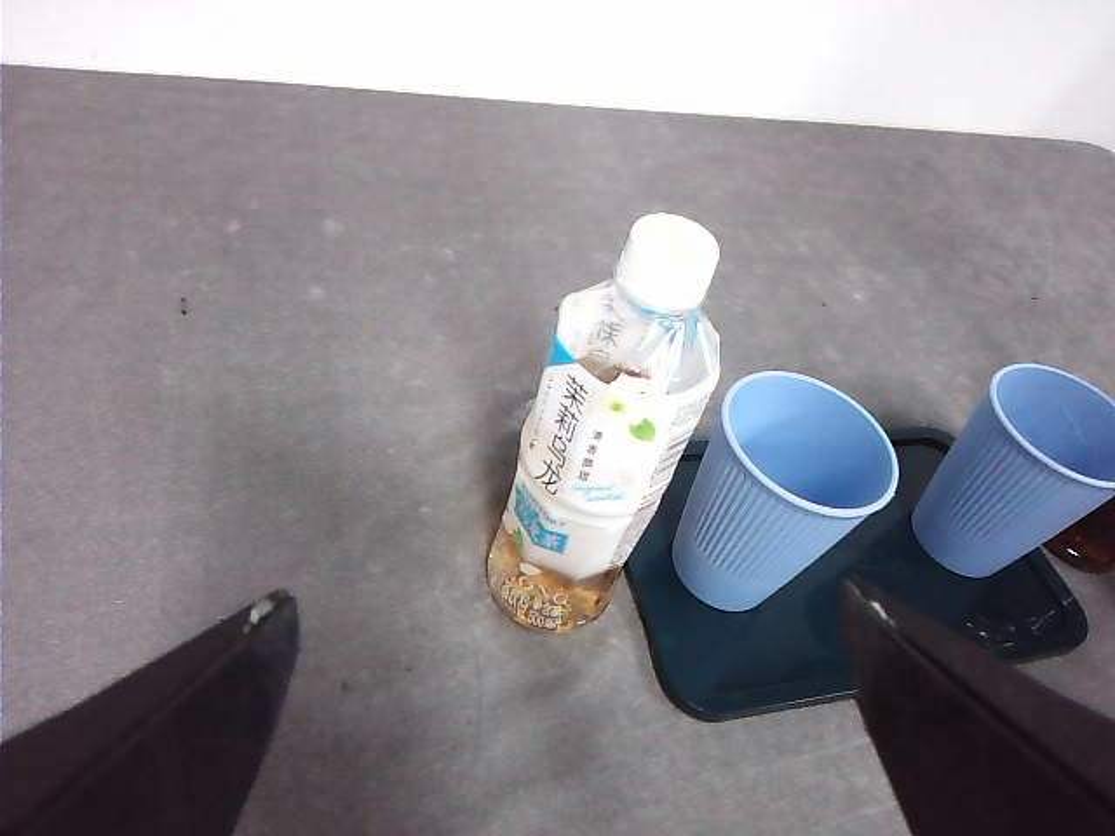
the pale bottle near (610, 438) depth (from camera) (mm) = 278
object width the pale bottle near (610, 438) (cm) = 5.9
